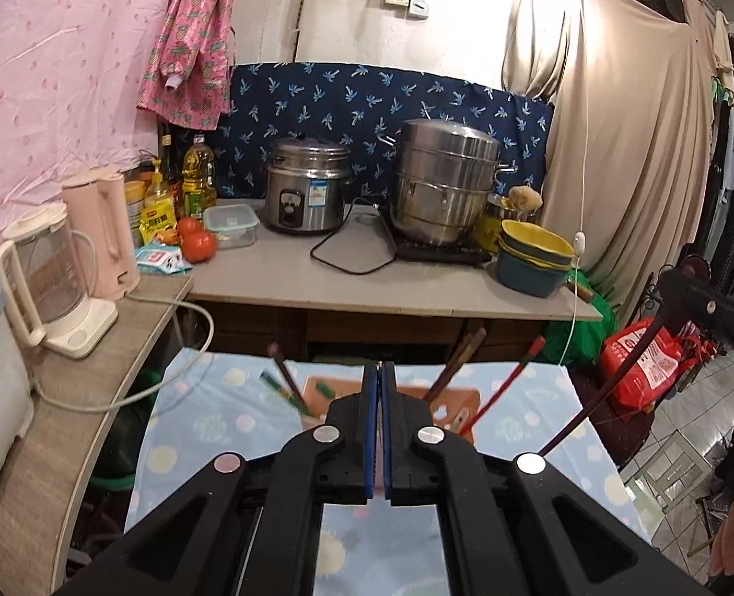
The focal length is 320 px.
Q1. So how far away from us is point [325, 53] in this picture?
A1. 90.5 cm.

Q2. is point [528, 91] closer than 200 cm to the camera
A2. Yes.

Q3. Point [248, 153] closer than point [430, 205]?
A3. No.

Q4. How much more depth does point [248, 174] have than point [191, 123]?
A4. 24.3 cm.

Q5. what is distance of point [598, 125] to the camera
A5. 79.2 cm.

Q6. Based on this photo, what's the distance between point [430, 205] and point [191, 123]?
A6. 82.2 cm.

